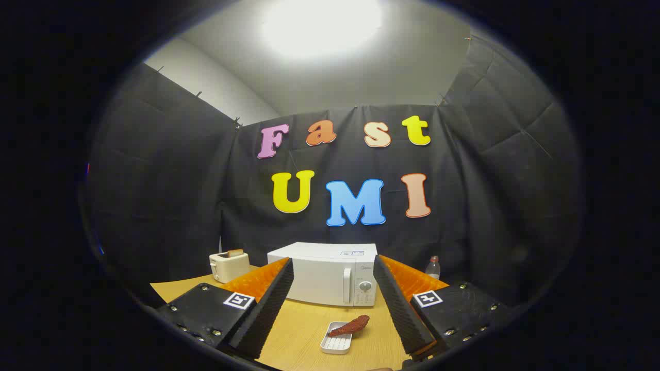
the white microwave at pixel 324,275 depth estimate ... 49.4 centimeters
point 343,145 camera distance ... 109.1 centimeters
the cream toaster at pixel 228,266 camera depth ... 59.1 centimeters
point 329,104 camera range ... 247.6 centimeters
point 298,155 depth (from camera) ... 113.7 centimeters
point 388,186 observed depth ... 96.1 centimeters
est. distance point 338,163 to the cream toaster at pixel 228,266 ... 91.8 centimeters
direct distance the white microwave at pixel 324,275–point 211,182 ... 108.9 centimeters
